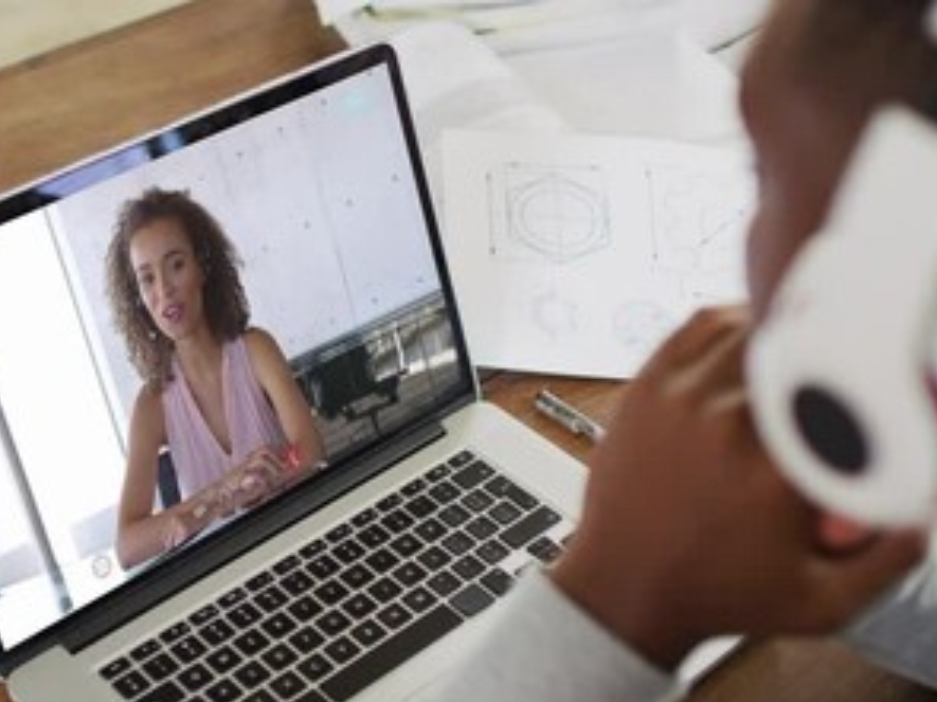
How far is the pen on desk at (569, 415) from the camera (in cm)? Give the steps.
Endpoints: (535, 395), (601, 438)
True span ≈ 4.3 cm
Span in pixels = √((601 - 535)² + (438 - 395)²) = 79 px
Focal length ≈ 1600 px
Depth = focal length × true span / span in pixels = 1600 × 4.3 / 79 = 87.1 cm
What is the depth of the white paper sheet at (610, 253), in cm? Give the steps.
Endpoints: (434, 198), (753, 198)
True span ≈ 19.2 cm
Span in pixels = 753 - 434 = 319 px
Depth = focal length × true span / span in pixels = 1600 × 19.2 / 319 = 96.3 cm
